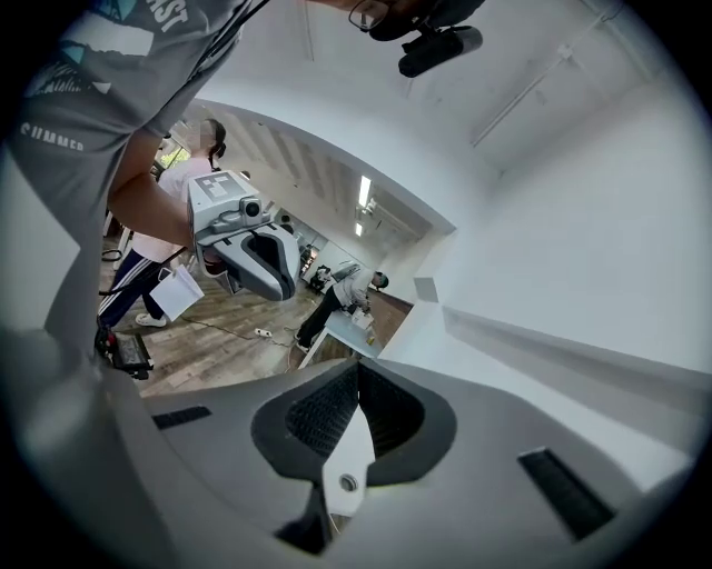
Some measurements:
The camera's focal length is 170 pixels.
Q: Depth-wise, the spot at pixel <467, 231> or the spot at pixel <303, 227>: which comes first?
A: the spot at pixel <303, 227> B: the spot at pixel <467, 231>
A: B
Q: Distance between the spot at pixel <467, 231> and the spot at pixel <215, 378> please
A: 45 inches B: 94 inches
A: B
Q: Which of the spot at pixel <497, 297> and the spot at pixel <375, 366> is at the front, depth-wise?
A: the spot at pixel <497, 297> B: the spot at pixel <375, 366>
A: B
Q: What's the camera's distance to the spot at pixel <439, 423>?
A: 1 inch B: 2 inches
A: B
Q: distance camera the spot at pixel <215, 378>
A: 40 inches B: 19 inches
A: A
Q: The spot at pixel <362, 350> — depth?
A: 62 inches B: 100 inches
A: A
